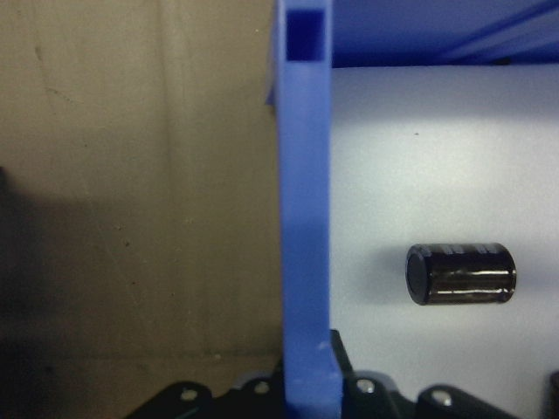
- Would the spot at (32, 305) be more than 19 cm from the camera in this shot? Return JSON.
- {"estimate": true}
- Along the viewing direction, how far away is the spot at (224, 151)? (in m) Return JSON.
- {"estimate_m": 0.230}
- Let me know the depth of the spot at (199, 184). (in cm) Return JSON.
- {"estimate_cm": 23.3}
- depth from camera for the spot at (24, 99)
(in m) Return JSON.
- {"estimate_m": 0.221}
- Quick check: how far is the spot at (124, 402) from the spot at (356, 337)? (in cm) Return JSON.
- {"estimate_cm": 15.6}
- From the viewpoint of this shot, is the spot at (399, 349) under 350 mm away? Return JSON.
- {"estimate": true}
